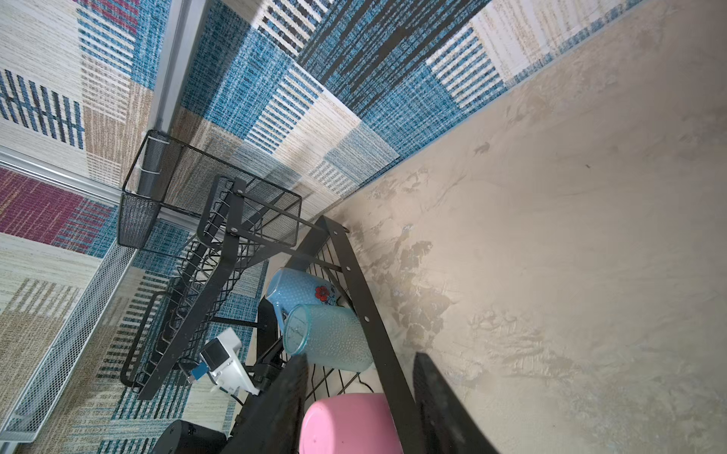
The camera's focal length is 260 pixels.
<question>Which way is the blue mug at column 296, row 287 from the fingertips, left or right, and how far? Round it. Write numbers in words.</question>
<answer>left by eleven centimetres</answer>
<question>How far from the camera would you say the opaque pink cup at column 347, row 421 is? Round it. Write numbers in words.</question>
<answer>twenty-five centimetres</answer>
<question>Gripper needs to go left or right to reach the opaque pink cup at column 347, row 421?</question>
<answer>left</answer>
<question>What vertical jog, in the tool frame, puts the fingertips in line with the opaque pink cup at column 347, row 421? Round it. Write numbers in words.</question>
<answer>down by eighteen centimetres</answer>
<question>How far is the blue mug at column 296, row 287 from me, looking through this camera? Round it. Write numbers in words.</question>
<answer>forty-three centimetres</answer>
